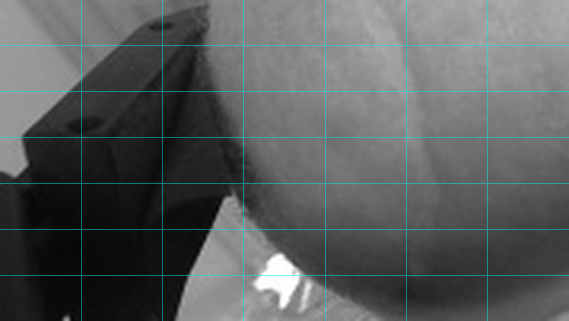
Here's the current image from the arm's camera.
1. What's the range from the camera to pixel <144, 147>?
I'd say 8.4 centimeters.
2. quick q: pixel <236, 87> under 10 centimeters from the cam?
yes
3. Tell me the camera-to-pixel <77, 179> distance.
It's 7.8 centimeters away.
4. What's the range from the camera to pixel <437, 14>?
It's roughly 6.5 centimeters from the lens.
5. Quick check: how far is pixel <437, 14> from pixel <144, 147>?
3.7 centimeters
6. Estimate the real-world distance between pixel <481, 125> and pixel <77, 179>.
~4.2 centimeters
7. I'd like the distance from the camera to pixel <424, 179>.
It's roughly 7.0 centimeters from the lens.
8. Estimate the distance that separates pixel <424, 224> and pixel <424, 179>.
~0.5 centimeters
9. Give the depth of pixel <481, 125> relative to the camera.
I'd estimate 6.6 centimeters.
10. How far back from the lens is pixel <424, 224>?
It's about 7.2 centimeters away.
